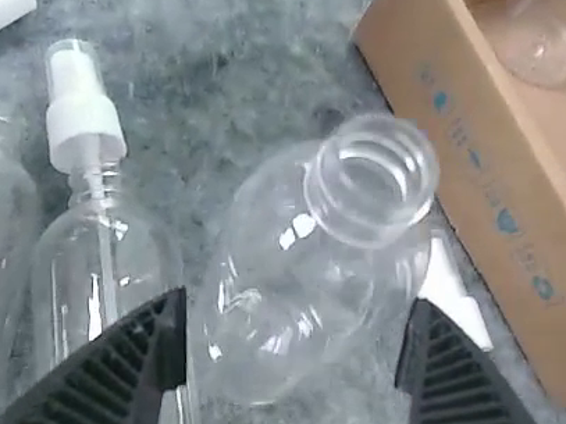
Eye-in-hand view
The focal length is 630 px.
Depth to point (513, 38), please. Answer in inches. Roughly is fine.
11 in, roughly.
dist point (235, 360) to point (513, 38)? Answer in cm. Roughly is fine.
Roughly 18 cm.
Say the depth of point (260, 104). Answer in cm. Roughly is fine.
23 cm.
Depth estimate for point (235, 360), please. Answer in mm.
Close to 195 mm.
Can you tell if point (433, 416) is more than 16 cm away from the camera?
No.
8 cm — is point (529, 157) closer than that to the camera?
No.
